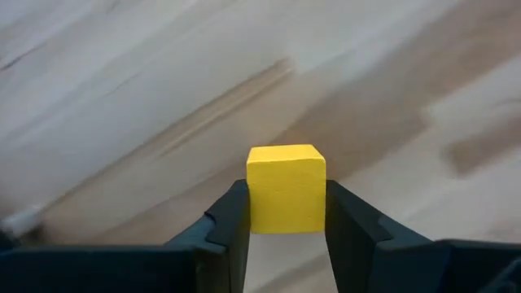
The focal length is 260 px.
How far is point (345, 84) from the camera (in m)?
0.127
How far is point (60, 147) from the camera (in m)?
0.129
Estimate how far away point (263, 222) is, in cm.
10.0
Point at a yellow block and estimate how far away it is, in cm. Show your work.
Position in the image: (285, 167)
Edge pixels: (249, 189), (325, 189)
Size in pixels = 325 - 249 = 76 px
Actual size ≈ 2.8 cm
Distance = focal length × actual size / size in pixels = 260 × 2.8 / 76 = 9.6 cm
